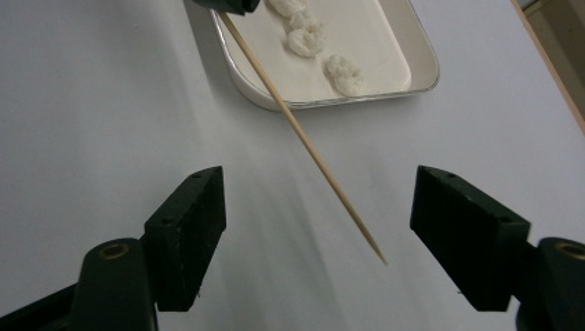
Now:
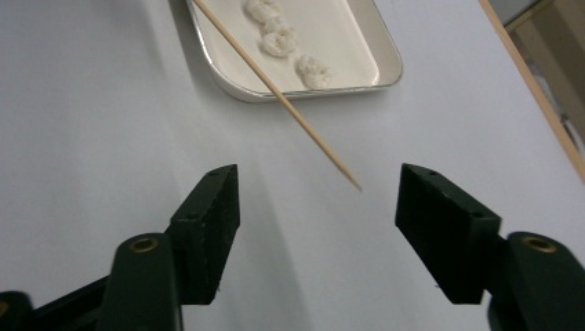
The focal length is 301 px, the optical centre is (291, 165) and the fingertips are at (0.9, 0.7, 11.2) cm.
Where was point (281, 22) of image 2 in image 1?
[309, 17]
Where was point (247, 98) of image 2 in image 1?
[269, 106]
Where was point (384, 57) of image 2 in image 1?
[417, 58]
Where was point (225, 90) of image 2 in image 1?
[246, 96]
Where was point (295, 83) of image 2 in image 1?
[324, 87]
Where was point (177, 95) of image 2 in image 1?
[192, 102]
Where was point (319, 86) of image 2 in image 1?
[351, 91]
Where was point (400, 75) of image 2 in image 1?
[437, 77]
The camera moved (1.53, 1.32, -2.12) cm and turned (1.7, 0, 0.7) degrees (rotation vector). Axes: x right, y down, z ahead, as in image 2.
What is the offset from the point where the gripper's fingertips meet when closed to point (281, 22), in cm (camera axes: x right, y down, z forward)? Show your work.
Same point in image 1: (309, 17)
Lens distortion: small
With the camera's turn undone = (309, 17) rotated by (-1.7, 0, -0.7) degrees = (307, 28)
Disparity in x = 307 - 281 = 26 px
Pixels from centre = 307 - 291 = 16 px
Depth = (focal length · move right - pixels from centre · move ahead) / disparity = (301 · 1.53 - 16 · (-2.12)) / 26 = (460.53 - (-33.92)) / 26 = 494.45 / 26 = 19.0 cm
Right of the camera = (x - centre x) · depth / focal length = (281 - 291) · 19.0 / 301 = -0.6 cm
Down from the camera = (y - centre y) · depth / focal length = (22 - 165) · 19.0 / 301 = -9.0 cm
Offset = (right, down, depth) - fingertips = (-0.6, -9.0, 19.0) - (0.9, 0.7, 11.2) = (-1.5, -9.7, 7.8) cm
Between the fingers? no
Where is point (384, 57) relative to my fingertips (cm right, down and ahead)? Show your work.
Same point in image 1: (417, 58)
Lens distortion: small
With the camera's turn undone = (417, 58) rotated by (-1.7, 0, -0.7) degrees = (414, 66)
Disparity in x = 414 - 384 = 30 px
Pixels from centre = 414 - 291 = 123 px
Depth = (focal length · move right - pixels from centre · move ahead) / disparity = (301 · 1.53 - 123 · (-2.12)) / 30 = (460.53 - (-260.76)) / 30 = 721.29 / 30 = 24.0 cm
Right of the camera = (x - centre x) · depth / focal length = (384 - 291) · 24.0 / 301 = 7.4 cm
Down from the camera = (y - centre y) · depth / focal length = (57 - 165) · 24.0 / 301 = -8.6 cm
Offset = (right, down, depth) - fingertips = (7.4, -8.6, 24.0) - (0.9, 0.7, 11.2) = (6.5, -9.3, 12.8) cm
Between the fingers? no
